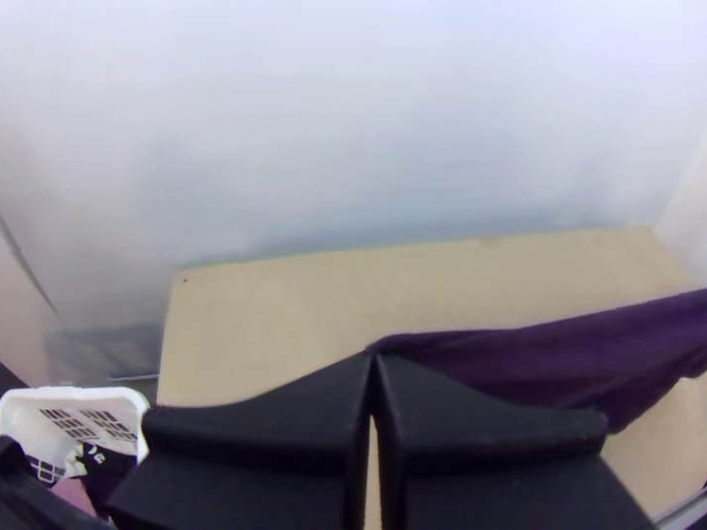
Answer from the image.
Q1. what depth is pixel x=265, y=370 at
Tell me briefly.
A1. 16.9 in.

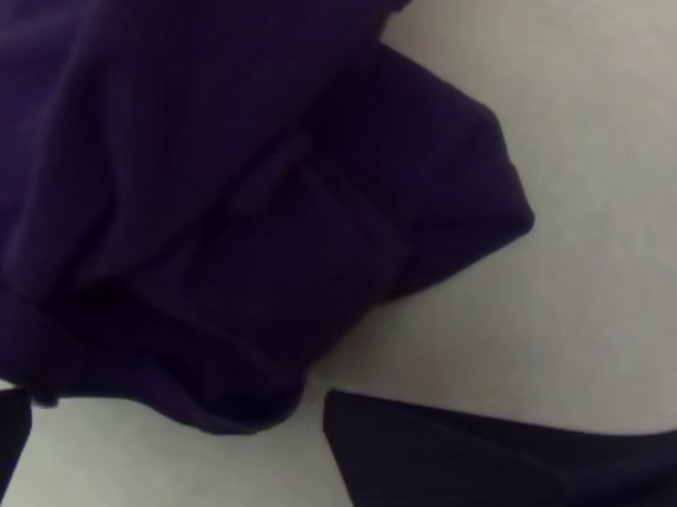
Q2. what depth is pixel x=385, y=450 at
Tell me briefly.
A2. 3.5 in.

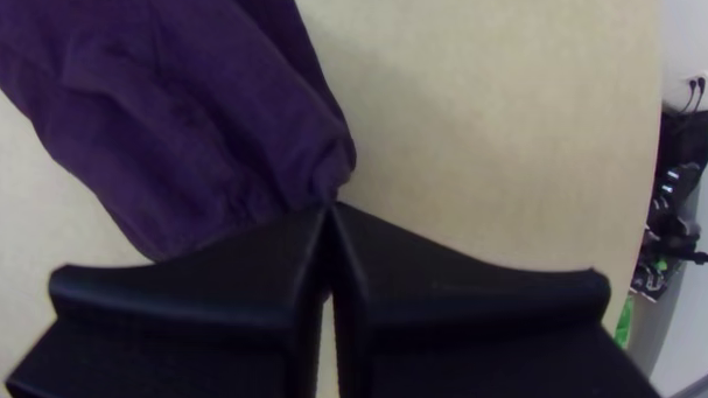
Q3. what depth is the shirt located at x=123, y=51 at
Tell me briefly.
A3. 7.5 in.

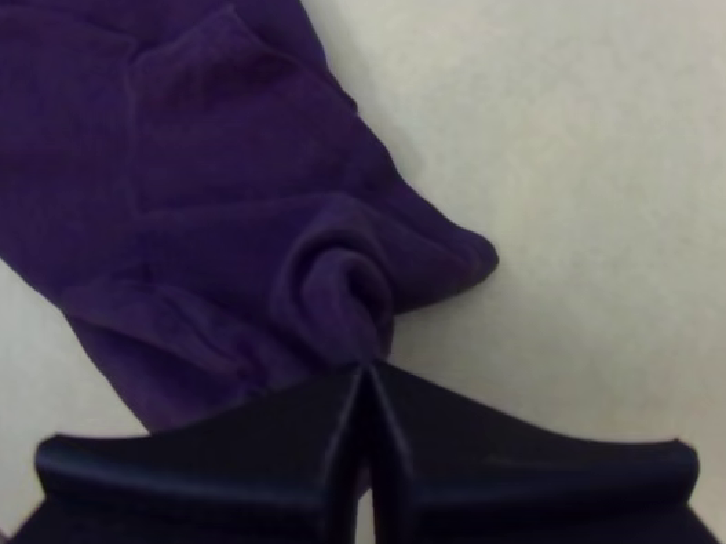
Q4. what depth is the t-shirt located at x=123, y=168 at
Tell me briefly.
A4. 8.2 in.

